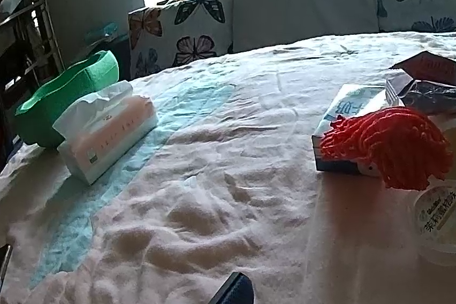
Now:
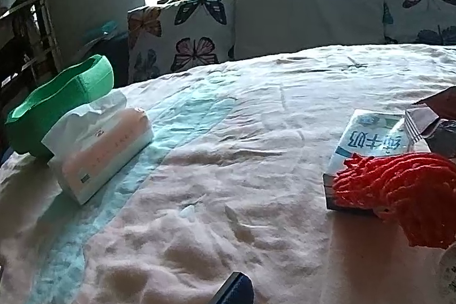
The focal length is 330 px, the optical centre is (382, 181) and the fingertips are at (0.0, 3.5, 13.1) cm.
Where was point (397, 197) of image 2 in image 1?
[373, 141]
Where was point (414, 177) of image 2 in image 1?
[387, 124]
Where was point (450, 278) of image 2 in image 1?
[425, 219]
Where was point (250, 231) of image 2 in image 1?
[247, 192]
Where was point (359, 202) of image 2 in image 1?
[343, 154]
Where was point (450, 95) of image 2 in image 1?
[422, 58]
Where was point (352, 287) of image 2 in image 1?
[336, 232]
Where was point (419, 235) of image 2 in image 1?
[393, 175]
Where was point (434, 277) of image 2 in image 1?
[411, 219]
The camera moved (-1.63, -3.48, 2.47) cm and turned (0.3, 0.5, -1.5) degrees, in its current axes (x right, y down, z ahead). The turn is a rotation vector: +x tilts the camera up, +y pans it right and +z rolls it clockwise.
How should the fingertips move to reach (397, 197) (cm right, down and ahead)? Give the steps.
Match in image 1: (373, 141)
Lens distortion: small
Corrected for the turn = (373, 141) rotated by (-0.3, -0.5, 1.5) degrees = (371, 142)
Parallax in y = 142 - 197 = -55 px
Pixels from centre = 142 - 181 = -39 px
Depth = (focal length × move down - pixels from centre × move ahead) / parallax = (330 × (-3.48) - (-39) × 2.47) / (-55) = (-1148.4 - (-96.33)) / (-55) = -1052.07 / (-55) = 19.1 cm
Right of the camera = (x - centre x) × depth / focal length = (397 - 382) × 19.1 / 330 = 0.9 cm
Down from the camera = (y - centre y) × depth / focal length = (197 - 181) × 19.1 / 330 = 0.9 cm
Offset = (right, down, depth) - fingertips = (0.9, 0.9, 19.1) - (0.0, 3.5, 13.1) = (0.9, -2.6, 6.0) cm
Would closing now pinch that exact spot? no
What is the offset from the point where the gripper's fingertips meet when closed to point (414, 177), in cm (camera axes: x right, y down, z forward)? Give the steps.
Match in image 1: (387, 124)
Lens distortion: small
Corrected for the turn = (387, 124) rotated by (-0.3, -0.5, 1.5) degrees = (386, 126)
Parallax in y = 126 - 177 = -51 px
Pixels from centre = 126 - 181 = -55 px
Depth = (focal length × move down - pixels from centre × move ahead) / parallax = (330 × (-3.48) - (-55) × 2.47) / (-51) = (-1148.4 - (-135.85)) / (-51) = -1012.55 / (-51) = 19.9 cm
Right of the camera = (x - centre x) × depth / focal length = (414 - 382) × 19.9 / 330 = 1.9 cm
Down from the camera = (y - centre y) × depth / focal length = (177 - 181) × 19.9 / 330 = -0.2 cm
Offset = (right, down, depth) - fingertips = (1.9, -0.2, 19.9) - (0.0, 3.5, 13.1) = (1.9, -3.7, 6.8) cm
Would closing now pinch that exact spot? no
